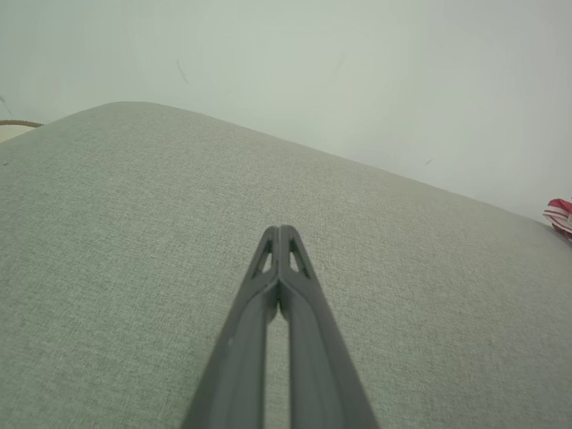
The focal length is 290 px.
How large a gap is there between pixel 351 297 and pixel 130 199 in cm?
20.2

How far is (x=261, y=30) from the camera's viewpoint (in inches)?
21.18

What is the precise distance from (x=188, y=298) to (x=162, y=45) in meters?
0.574

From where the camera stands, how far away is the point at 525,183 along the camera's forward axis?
0.650m

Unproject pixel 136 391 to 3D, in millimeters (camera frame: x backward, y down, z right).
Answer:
(-150, 94, -79)

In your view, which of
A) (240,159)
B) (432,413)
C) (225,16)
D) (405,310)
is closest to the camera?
(432,413)

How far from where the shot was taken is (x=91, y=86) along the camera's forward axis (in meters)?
0.611

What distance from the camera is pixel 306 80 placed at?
57.8cm

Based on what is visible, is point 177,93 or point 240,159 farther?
point 177,93

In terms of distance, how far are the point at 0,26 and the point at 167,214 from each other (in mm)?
741

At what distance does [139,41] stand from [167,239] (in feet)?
1.783

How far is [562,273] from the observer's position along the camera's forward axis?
35.2 centimetres

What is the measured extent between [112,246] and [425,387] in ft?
0.768

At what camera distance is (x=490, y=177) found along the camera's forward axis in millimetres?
649

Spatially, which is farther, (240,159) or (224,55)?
(224,55)

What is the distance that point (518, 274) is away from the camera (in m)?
0.316

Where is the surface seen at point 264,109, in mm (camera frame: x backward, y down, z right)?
(-612, -225, -47)

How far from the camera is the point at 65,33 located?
1.838ft

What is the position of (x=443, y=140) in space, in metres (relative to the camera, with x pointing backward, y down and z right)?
(-0.618, -0.157, 0.330)

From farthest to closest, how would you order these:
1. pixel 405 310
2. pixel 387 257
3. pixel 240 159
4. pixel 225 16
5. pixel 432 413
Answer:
pixel 225 16 → pixel 240 159 → pixel 387 257 → pixel 405 310 → pixel 432 413

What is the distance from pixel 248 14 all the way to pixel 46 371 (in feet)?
1.972

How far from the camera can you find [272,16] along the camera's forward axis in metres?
0.526

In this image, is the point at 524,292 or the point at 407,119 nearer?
the point at 524,292
